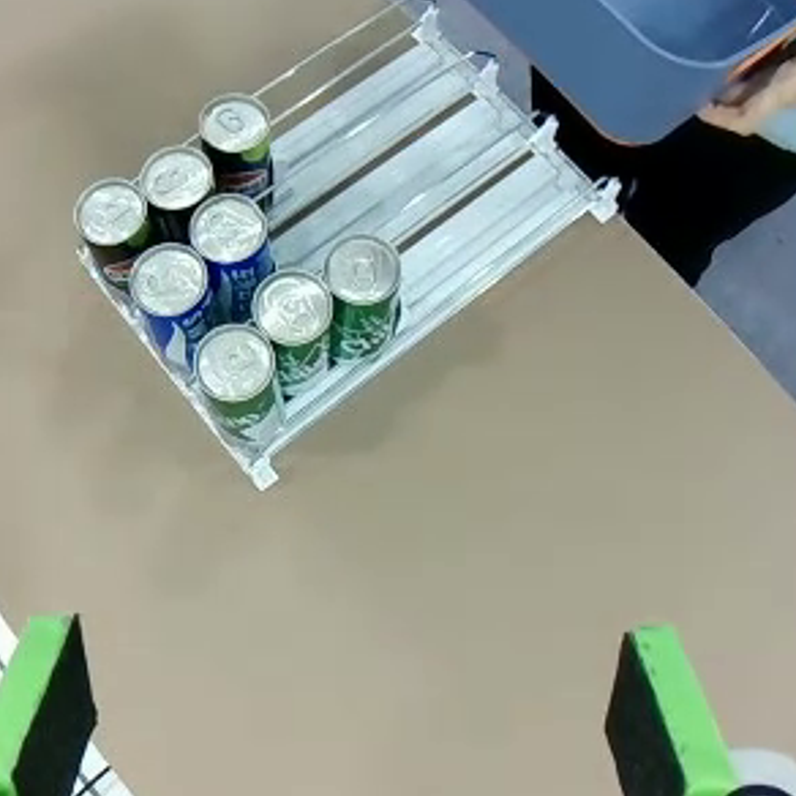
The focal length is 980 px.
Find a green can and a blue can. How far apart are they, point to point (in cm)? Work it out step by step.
Green can: pixel (235, 361), depth ≈ 61.7 cm
Blue can: pixel (167, 279), depth ≈ 63.3 cm
Difference in the image plane ≈ 7.1 cm
Depth difference = 63.3 - 61.7 = 1.6 cm
Total distance = √(difference in the image plane² + depth difference²) = √(7.1² + 1.6²) = 7.3 cm
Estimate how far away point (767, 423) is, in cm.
74.6
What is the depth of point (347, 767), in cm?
67.1
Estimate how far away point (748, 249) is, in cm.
178.9
